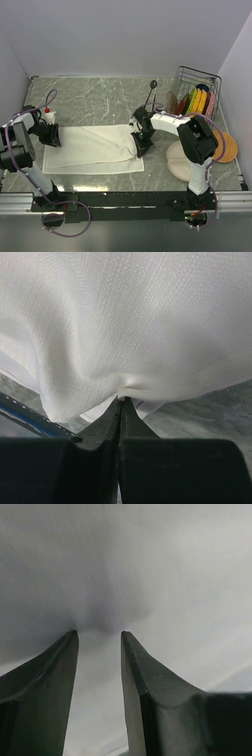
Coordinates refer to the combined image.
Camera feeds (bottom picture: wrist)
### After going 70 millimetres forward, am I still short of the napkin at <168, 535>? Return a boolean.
false

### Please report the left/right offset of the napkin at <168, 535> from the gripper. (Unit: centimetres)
right by 3.4 centimetres

